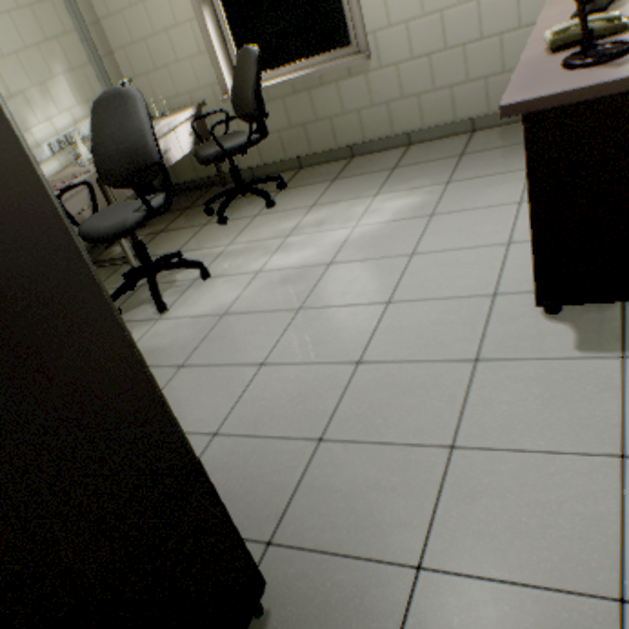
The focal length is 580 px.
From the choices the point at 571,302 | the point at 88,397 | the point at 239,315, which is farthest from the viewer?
the point at 239,315

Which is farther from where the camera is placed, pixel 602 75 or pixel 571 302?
pixel 571 302

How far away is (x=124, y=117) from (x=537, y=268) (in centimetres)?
267

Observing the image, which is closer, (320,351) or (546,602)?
(546,602)

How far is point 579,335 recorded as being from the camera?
92.3 inches

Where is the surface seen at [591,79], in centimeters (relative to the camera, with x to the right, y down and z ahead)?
(84, -70, 200)

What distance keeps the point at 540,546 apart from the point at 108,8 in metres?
5.59

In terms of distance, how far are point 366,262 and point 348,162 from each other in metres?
2.05

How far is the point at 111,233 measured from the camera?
3543mm

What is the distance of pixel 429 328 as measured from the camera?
2682 millimetres

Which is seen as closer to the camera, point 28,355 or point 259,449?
point 28,355

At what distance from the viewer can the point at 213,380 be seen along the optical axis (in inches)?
111

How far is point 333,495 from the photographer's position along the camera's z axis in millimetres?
1941

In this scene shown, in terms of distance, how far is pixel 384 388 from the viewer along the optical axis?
7.84 ft

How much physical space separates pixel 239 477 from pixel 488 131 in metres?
3.66

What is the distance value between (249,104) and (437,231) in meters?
1.94

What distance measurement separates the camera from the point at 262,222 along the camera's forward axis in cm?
461

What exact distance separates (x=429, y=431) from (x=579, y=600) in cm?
78

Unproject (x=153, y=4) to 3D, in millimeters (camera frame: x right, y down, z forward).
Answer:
(-1377, -2538, 5258)

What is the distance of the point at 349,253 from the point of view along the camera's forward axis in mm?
3637

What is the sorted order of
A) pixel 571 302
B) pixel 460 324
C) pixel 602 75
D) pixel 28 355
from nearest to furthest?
pixel 28 355 → pixel 602 75 → pixel 571 302 → pixel 460 324

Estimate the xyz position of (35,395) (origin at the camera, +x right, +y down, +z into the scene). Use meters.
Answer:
(-0.48, 0.14, 0.95)

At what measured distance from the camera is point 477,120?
15.9 ft
